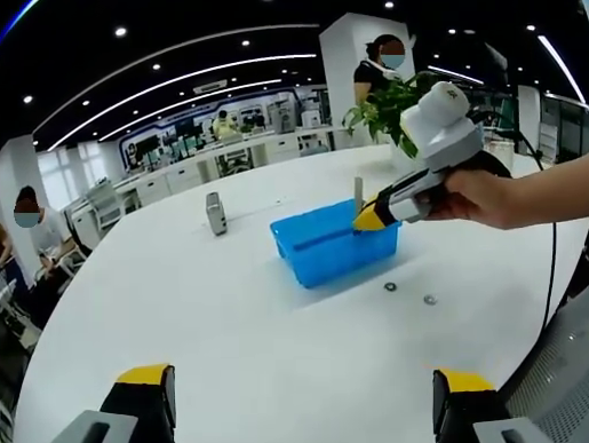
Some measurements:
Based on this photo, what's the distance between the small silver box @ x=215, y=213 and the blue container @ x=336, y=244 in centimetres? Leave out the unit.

29.6

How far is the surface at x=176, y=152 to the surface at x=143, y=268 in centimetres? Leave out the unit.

528.5

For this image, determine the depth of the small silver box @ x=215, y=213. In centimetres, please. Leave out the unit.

48.6

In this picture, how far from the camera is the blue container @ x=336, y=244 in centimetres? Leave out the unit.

29.0

